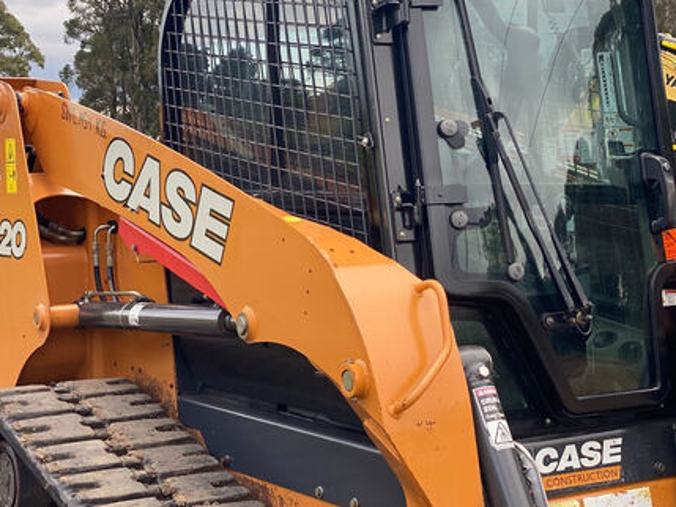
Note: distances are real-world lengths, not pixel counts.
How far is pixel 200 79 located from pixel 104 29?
43.1 metres

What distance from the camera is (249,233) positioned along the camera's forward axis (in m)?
3.49

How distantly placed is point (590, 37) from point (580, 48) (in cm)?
6

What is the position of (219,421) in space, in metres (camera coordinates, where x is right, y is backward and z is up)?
(-0.41, -4.12, -0.58)

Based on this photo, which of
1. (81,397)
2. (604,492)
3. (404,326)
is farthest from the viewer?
(81,397)

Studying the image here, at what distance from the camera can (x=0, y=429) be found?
420 cm

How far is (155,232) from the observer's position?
4.00 m

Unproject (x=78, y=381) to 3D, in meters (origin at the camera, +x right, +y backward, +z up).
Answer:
(-1.00, -4.56, -0.49)

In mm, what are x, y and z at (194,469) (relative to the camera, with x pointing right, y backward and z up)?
(-485, -4024, -734)

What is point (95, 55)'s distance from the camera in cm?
4659

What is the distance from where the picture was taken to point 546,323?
358 centimetres

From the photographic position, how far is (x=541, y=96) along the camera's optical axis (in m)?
3.72

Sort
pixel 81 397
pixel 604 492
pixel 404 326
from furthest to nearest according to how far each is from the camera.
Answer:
pixel 81 397, pixel 604 492, pixel 404 326

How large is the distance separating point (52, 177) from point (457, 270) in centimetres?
202

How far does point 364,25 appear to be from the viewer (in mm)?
3421

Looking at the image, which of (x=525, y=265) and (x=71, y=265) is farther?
(x=71, y=265)

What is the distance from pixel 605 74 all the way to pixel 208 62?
1441mm

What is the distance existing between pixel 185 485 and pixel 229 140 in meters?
1.21

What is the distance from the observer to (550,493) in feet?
11.6

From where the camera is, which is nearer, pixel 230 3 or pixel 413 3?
pixel 413 3

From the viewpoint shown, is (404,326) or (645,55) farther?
(645,55)

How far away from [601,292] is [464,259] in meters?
0.57

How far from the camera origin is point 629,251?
12.6 feet
